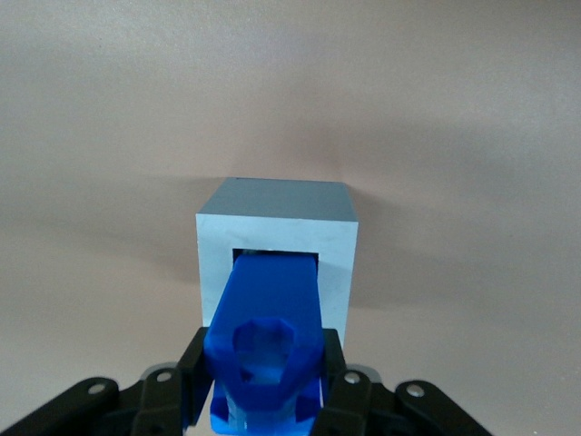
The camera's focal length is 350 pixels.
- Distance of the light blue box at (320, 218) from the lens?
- The depth is 19 cm.
